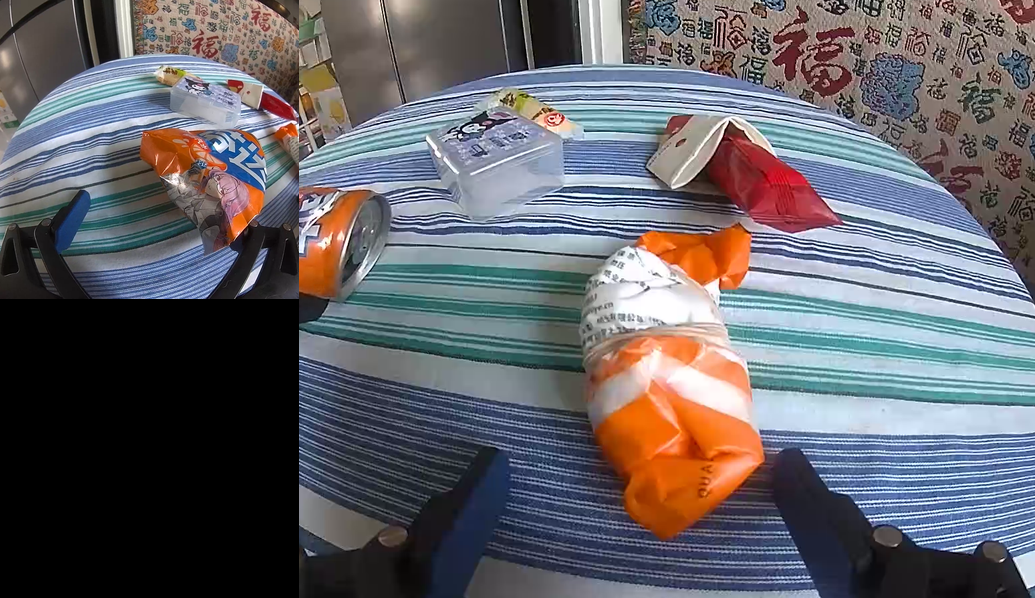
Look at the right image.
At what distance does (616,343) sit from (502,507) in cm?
5.5

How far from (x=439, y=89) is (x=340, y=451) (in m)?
0.872

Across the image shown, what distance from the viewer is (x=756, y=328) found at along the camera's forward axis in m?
0.148

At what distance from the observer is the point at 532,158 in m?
0.188

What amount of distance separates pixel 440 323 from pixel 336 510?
0.270ft

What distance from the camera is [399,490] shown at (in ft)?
0.316

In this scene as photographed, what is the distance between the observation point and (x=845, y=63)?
444 mm

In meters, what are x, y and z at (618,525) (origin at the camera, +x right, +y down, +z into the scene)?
(-0.012, 0.060, 0.097)

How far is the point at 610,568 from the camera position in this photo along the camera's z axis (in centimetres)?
8.9

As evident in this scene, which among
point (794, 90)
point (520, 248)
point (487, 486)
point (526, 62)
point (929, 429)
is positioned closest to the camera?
point (487, 486)

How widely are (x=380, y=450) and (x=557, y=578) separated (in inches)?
2.89

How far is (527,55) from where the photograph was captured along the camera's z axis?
574mm

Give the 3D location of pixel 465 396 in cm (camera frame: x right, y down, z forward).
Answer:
(-6.7, 3.2, 12.1)

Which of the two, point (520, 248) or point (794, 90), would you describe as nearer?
point (520, 248)

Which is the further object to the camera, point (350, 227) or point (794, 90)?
point (794, 90)

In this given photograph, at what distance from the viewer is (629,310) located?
11.8 cm

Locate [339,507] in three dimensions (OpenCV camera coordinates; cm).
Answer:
(-10.6, 6.5, 8.8)

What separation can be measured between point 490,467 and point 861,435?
112mm

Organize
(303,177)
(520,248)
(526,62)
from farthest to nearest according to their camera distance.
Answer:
(526,62), (303,177), (520,248)

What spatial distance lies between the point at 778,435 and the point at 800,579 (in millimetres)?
45

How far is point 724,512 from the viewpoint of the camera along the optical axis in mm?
101

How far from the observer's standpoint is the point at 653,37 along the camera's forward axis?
52.6 cm
